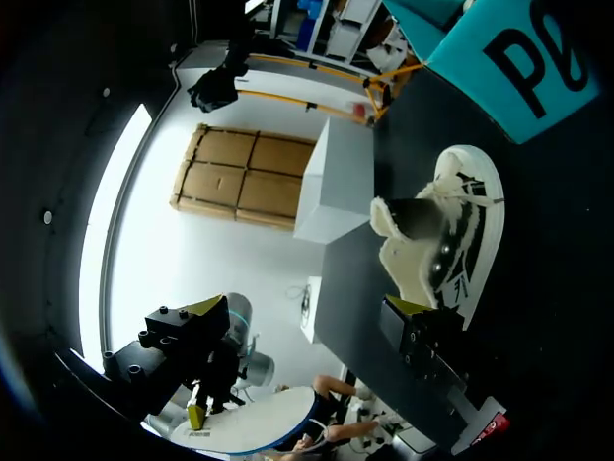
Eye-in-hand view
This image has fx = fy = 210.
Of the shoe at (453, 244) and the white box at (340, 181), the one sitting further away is the white box.
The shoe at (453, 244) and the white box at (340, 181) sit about 0.36 m from each other.
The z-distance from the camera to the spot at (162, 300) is 1.36 m.
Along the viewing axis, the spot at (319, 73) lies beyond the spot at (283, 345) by 0.29 m.
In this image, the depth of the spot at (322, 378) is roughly 1.18 m.
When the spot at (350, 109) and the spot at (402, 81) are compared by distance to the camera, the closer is the spot at (402, 81).
